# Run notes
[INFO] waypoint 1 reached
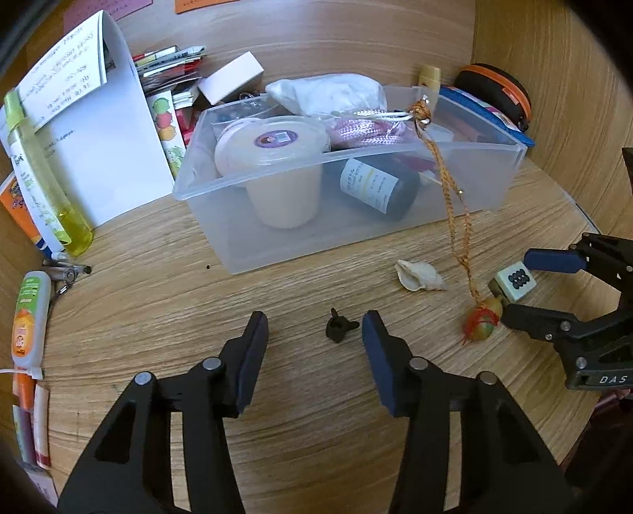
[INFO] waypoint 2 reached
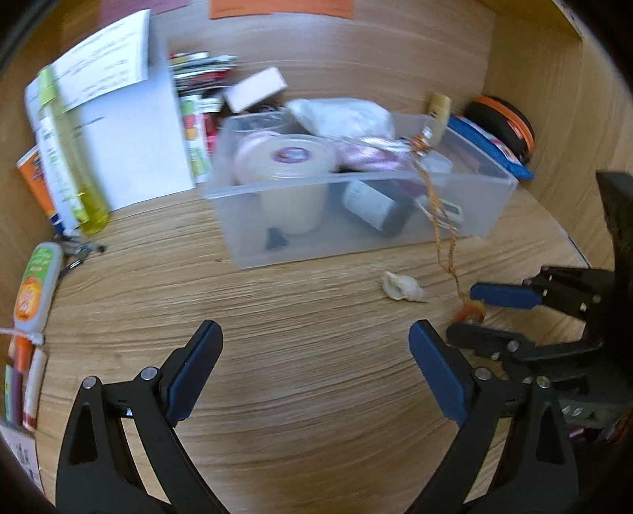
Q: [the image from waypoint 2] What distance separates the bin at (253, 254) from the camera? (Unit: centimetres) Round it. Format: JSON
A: {"estimate_cm": 17}
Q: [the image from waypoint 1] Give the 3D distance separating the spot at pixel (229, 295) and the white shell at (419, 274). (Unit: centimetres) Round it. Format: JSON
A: {"estimate_cm": 12}
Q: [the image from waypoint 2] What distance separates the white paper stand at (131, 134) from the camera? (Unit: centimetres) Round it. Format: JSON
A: {"estimate_cm": 18}
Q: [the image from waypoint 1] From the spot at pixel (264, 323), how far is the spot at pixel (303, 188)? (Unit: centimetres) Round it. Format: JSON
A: {"estimate_cm": 7}
